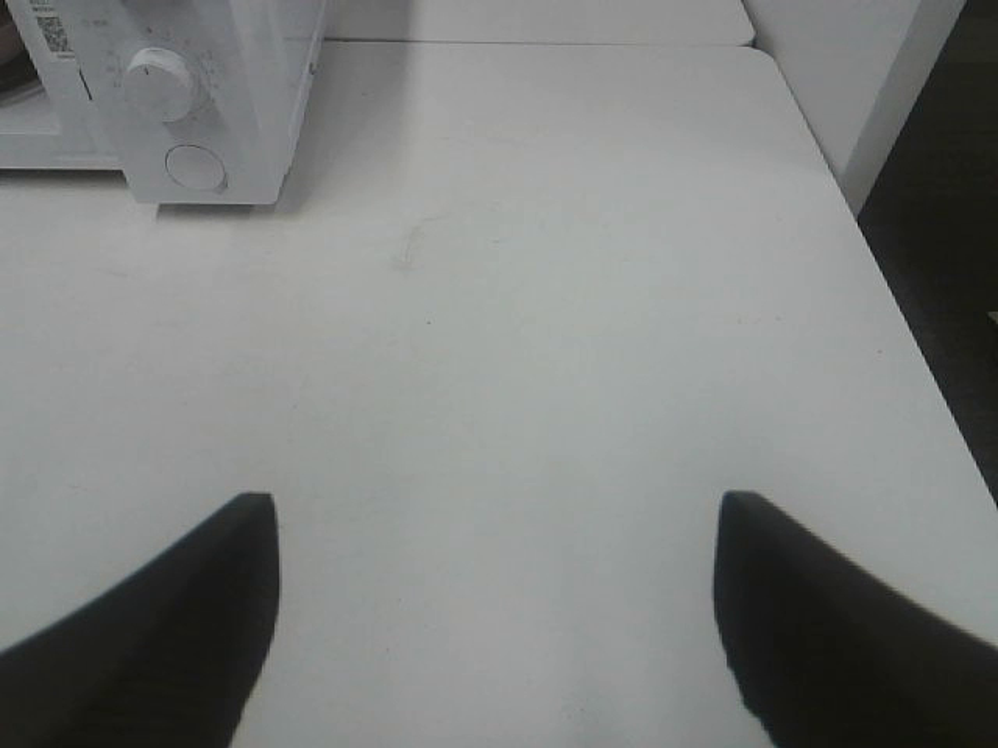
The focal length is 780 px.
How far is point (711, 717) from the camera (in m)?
0.332
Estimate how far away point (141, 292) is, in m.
0.484
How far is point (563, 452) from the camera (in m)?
0.415
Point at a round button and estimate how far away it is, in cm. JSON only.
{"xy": [195, 167], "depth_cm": 49.0}
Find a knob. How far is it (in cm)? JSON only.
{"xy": [161, 81], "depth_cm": 42.8}
